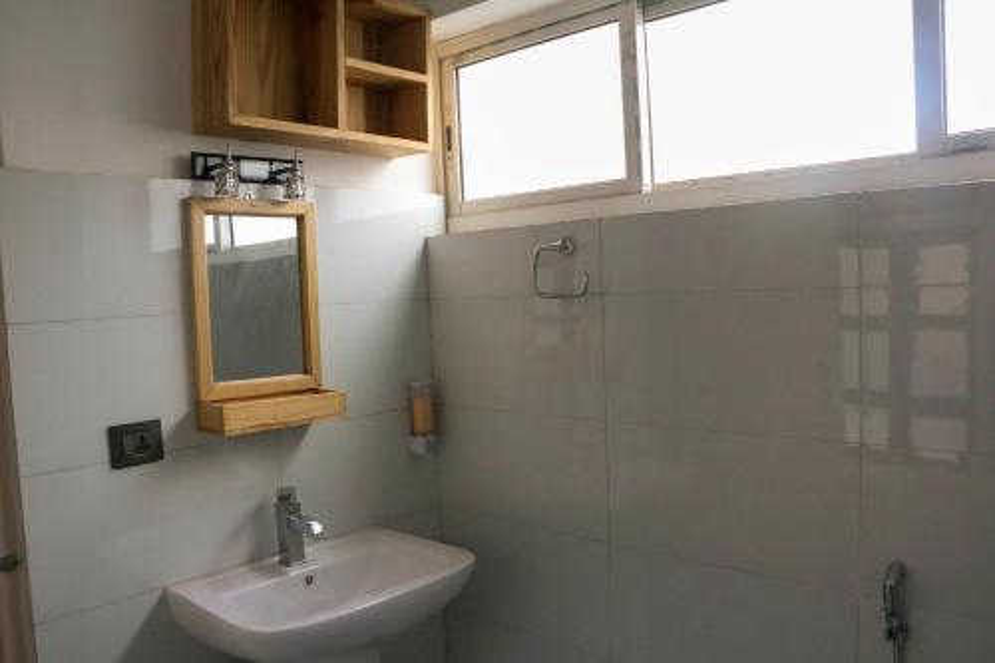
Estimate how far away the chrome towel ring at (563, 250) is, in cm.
205.5
